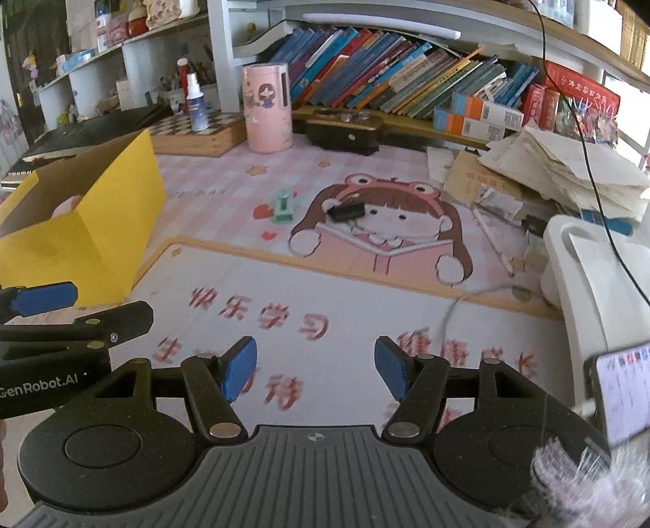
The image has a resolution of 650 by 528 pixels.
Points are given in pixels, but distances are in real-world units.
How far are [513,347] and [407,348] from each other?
0.339 ft

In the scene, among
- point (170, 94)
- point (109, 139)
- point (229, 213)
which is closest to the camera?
point (229, 213)

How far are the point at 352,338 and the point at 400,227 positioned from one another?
165 millimetres

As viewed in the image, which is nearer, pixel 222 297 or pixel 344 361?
pixel 344 361

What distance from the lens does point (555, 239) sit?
0.747 ft

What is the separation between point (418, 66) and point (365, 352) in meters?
0.56

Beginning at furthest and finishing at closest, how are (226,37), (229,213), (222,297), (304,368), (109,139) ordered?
(109,139) > (226,37) > (229,213) > (222,297) > (304,368)

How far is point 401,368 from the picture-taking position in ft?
0.30

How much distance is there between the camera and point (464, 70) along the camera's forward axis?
445 millimetres

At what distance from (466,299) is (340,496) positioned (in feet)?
0.88

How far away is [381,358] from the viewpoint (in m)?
0.11

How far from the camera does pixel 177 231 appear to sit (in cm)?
35.5

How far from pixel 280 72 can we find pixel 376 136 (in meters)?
0.20

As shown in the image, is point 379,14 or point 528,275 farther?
point 379,14

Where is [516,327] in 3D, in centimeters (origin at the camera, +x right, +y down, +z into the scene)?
(19.4, 5.5, 23.9)

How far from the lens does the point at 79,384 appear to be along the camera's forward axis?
0.07 meters

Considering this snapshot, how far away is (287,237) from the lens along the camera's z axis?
13.29 inches

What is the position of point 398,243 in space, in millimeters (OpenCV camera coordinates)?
(94, -29, 326)

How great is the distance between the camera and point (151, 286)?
0.948ft

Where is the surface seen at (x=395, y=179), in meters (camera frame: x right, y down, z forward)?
(0.123, -0.135, 0.433)

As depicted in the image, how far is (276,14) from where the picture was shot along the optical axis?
614 millimetres

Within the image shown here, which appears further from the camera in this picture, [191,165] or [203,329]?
[191,165]

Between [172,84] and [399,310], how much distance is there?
0.92 meters
